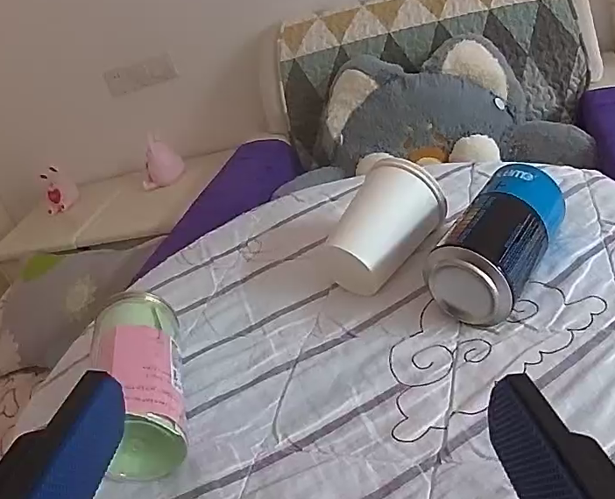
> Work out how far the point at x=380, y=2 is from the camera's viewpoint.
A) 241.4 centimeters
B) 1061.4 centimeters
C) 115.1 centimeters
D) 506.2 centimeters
C) 115.1 centimeters
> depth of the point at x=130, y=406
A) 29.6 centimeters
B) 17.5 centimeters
A) 29.6 centimeters
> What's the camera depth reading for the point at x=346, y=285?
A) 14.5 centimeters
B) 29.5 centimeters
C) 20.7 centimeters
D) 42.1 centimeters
D) 42.1 centimeters
